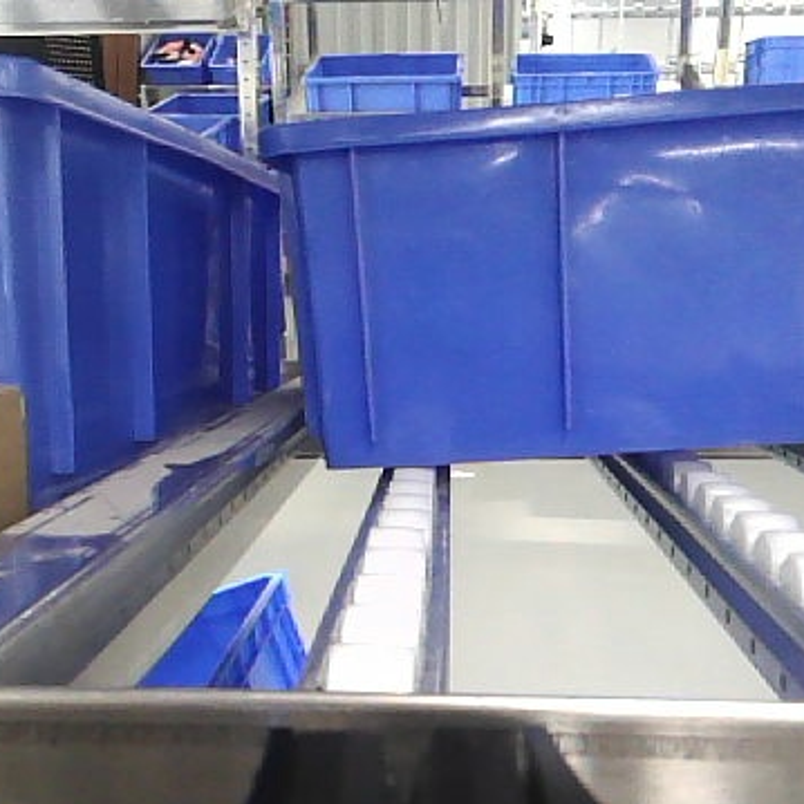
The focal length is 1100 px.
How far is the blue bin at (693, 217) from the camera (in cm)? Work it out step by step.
Physical size ≈ 16.6 cm
Opposite edges: (686, 94), (706, 443)
Apparent size = √((706 − 686)² + (443 − 94)²) = 350 px
Distance = focal length × physical size / apparent size = 1100 × 16.6 / 350 = 52.2 cm
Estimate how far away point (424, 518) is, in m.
0.463
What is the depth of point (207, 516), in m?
0.393
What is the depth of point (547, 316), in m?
0.537
